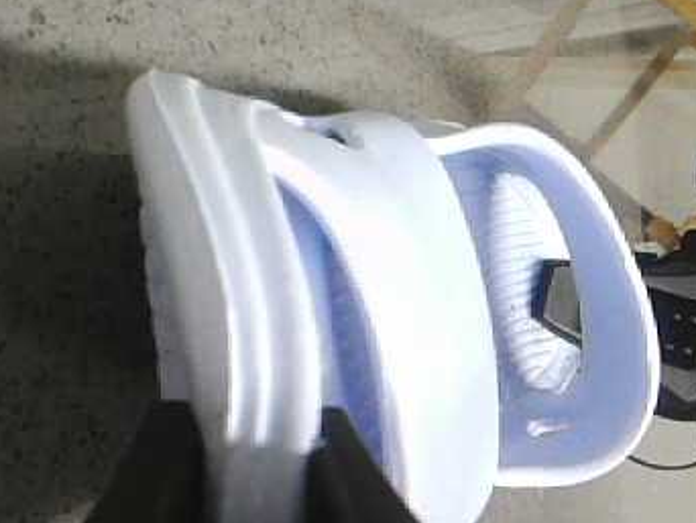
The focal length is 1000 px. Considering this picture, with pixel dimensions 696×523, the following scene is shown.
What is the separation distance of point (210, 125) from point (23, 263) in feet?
0.321

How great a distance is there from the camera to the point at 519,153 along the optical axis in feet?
0.952

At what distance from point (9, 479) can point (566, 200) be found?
178mm

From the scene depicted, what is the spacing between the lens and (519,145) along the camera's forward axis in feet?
0.931

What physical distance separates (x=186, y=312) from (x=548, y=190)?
213 millimetres

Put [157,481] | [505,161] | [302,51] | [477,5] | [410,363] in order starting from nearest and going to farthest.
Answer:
[157,481], [410,363], [505,161], [302,51], [477,5]

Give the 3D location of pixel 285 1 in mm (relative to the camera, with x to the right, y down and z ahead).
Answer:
(-20, -86, 326)

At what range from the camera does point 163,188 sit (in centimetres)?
12.2

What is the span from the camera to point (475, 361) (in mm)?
176

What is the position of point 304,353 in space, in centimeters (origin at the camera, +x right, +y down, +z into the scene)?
(-0.5, 0.9, 10.4)

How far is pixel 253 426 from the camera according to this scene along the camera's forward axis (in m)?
0.099

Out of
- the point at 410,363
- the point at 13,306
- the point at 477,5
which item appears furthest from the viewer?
the point at 477,5

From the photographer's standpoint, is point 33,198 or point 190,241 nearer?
point 190,241

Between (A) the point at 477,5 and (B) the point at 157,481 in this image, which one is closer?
(B) the point at 157,481

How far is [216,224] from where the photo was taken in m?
0.110

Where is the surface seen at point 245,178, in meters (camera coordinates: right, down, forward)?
(-0.012, -0.010, 0.118)

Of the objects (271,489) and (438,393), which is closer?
(271,489)

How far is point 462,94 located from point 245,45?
0.678 feet

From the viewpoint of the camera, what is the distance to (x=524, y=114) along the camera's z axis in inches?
23.14

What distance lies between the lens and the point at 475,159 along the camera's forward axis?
1.020 feet

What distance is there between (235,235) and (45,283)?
118 mm

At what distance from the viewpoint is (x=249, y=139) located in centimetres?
12.9

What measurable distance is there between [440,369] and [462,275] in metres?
0.019
